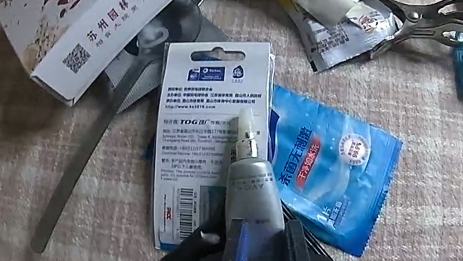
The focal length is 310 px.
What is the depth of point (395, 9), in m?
0.17
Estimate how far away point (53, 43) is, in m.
0.11
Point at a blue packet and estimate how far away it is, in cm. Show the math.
Location: (333, 161)
Opposite edges: (268, 149), (384, 199)
Span in pixels = √((384 - 268)² + (199 - 149)²) = 126 px
Real span ≈ 6.2 cm
Distance from the camera = focal length × real span / span in pixels = 310 × 6.2 / 126 = 15.3 cm
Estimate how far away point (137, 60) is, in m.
0.15
